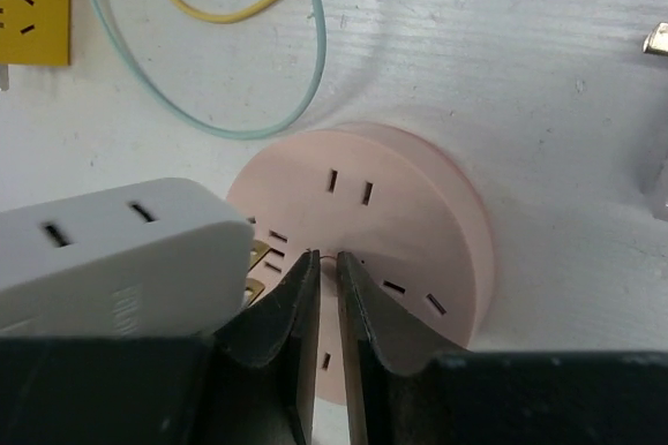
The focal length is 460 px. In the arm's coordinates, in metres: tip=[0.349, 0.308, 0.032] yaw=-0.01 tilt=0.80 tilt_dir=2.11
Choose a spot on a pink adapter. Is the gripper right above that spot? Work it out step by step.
Pink adapter: pixel (368, 190)
Where the gripper would land: (335, 259)
Gap right in the picture: about 0.012 m
Gap up in the picture: about 0.024 m
Picture right, in the arm's axes = (cos(yaw), sin(yaw)) = (cos(-0.01), sin(-0.01)) = (1.000, -0.010)
Picture up, in the arm's axes = (-sin(yaw), cos(yaw)) = (0.010, 1.000)
Move = gap right * picture right + gap up * picture up = 0.012 * (1.000, -0.010) + 0.024 * (0.010, 1.000) = (0.012, 0.024) m
Goal = tip + move = (0.349, 0.308) + (0.012, 0.024) = (0.361, 0.332) m
Length of the move = sqrt(0.012^2 + 0.024^2) = 0.027 m
Lined up (within 0.02 m)? 0.027 >= 0.02, so no
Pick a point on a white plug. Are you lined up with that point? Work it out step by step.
White plug: pixel (148, 258)
Where the gripper would land: (335, 259)
Gap right in the picture: about 0.014 m, after correcting for the viewing angle (in raw pixels, the point is left of the landing spot)
Gap up in the picture: about 0.027 m
Picture right, in the arm's axes = (cos(yaw), sin(yaw)) = (cos(-0.01), sin(-0.01)) = (1.000, -0.010)
Picture up, in the arm's axes = (-sin(yaw), cos(yaw)) = (0.010, 1.000)
Move = gap right * picture right + gap up * picture up = 0.014 * (1.000, -0.010) + 0.027 * (0.010, 1.000) = (0.014, 0.027) m
Goal = tip + move = (0.349, 0.308) + (0.014, 0.027) = (0.363, 0.335) m
Length of the move = sqrt(0.014^2 + 0.027^2) = 0.030 m
Lined up (within 0.02 m)? 0.030 >= 0.02, so no
